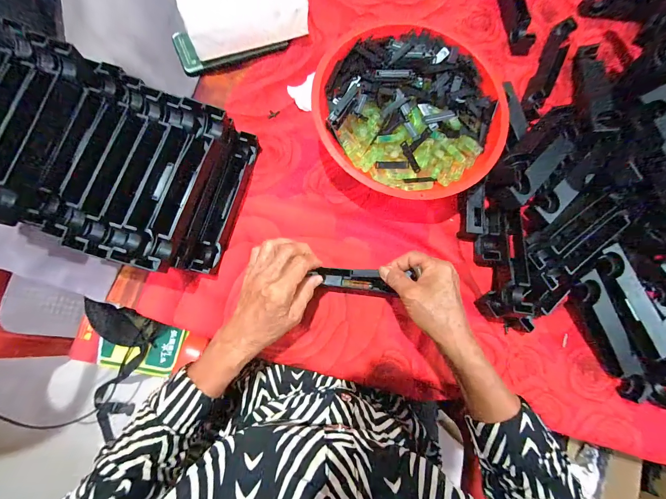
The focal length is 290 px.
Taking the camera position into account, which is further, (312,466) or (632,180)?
(632,180)

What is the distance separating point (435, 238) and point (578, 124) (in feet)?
0.94

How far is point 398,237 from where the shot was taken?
1.322ft

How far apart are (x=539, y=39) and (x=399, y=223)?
1.346ft

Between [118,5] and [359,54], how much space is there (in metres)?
0.40

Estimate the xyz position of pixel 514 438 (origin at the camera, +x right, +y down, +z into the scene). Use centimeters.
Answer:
(17.5, 18.3, 28.1)

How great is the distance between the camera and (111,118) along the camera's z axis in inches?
12.72

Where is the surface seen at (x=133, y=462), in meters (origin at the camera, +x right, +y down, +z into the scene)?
(-0.183, 0.196, 0.268)

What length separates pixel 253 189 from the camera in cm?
40.3

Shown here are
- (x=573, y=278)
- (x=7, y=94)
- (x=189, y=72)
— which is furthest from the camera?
(x=189, y=72)

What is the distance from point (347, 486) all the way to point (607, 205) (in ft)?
1.56

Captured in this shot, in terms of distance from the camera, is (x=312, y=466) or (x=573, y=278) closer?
(x=312, y=466)

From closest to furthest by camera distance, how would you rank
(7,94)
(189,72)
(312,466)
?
1. (312,466)
2. (7,94)
3. (189,72)

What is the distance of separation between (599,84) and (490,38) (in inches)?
7.21

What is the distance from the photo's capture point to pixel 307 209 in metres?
0.39

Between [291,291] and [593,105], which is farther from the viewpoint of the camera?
[593,105]

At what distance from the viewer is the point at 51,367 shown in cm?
84.1

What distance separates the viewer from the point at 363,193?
40.9 centimetres

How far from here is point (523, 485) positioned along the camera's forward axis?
0.28 meters

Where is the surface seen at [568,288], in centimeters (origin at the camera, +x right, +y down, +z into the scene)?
(31.3, 5.2, 38.9)

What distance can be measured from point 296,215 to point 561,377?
1.429 ft

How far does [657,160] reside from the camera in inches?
14.91

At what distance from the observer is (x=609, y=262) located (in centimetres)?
40.4
